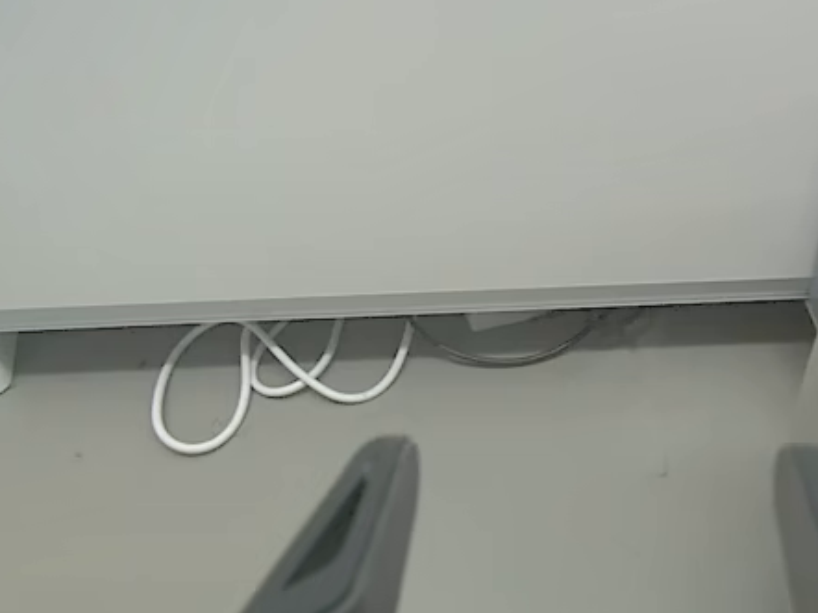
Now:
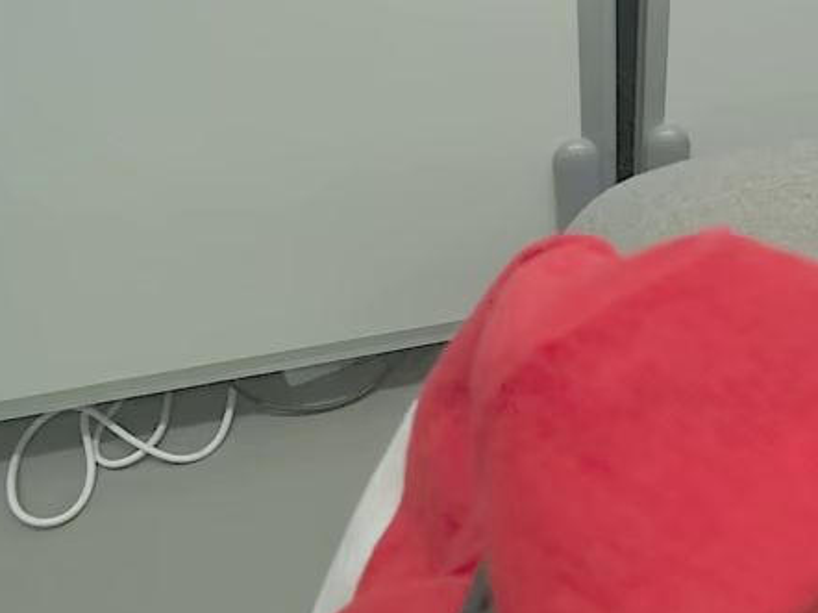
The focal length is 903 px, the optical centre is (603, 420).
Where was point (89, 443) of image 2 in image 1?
[247, 364]
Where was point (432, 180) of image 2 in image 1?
[688, 104]
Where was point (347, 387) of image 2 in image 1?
[536, 342]
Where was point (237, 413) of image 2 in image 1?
[411, 354]
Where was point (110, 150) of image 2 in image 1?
[315, 20]
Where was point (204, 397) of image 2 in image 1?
[377, 330]
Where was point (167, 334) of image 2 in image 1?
[348, 252]
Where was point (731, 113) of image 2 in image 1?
out of view
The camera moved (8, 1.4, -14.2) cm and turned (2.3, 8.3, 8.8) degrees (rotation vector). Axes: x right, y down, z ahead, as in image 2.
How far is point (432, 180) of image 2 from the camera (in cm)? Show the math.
Same point in image 1: (688, 104)
Lens distortion: small
Corrected for the turn = (688, 104) rotated by (-2.3, -8.3, -8.8) degrees = (511, 145)
Shift in x = 511 - 432 = 79 px
Pixels from centre = 511 - 603 = -92 px
Depth = (focal length × move right - pixels from centre × move ahead) / shift = (903 × 8 - (-92) × (-14.2)) / 79 = (7224 - 1306.4) / 79 = 5917.6 / 79 = 74.9 cm
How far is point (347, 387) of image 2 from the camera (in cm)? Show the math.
Same point in image 1: (536, 342)
Lens distortion: small
Corrected for the turn = (536, 342) rotated by (-2.3, -8.3, -8.8) degrees = (394, 399)
Shift in x = 394 - 347 = 47 px
Pixels from centre = 394 - 603 = -209 px
Depth = (focal length × move right - pixels from centre × move ahead) / shift = (903 × 8 - (-209) × (-14.2)) / 47 = (7224 - 2967.8) / 47 = 4256.2 / 47 = 90.6 cm
